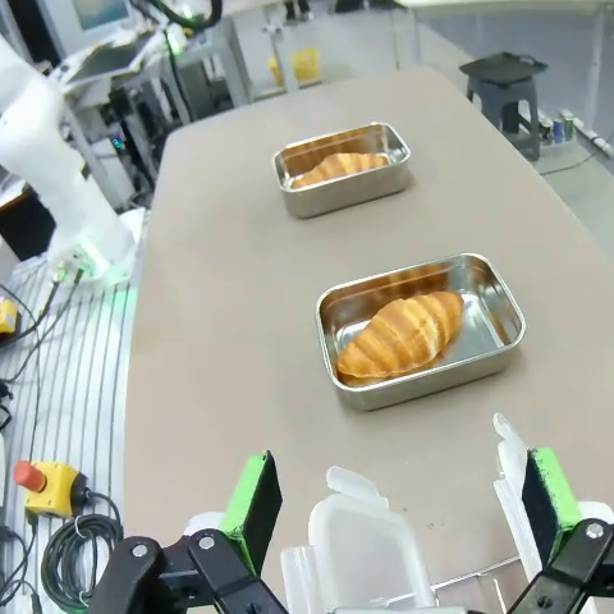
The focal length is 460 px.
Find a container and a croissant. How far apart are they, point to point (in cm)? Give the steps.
Container: pixel (491, 329), depth ≈ 47.6 cm
Croissant: pixel (412, 329), depth ≈ 43.8 cm
Gap in the image plane ≈ 8.8 cm
Depth gap = 47.6 - 43.8 = 3.8 cm
Distance = √(gap in the image plane² + depth gap²) = √(8.8² + 3.8²) = 9.6 cm
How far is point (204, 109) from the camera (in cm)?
234.7
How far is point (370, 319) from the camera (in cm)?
49.8
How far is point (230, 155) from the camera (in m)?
0.779
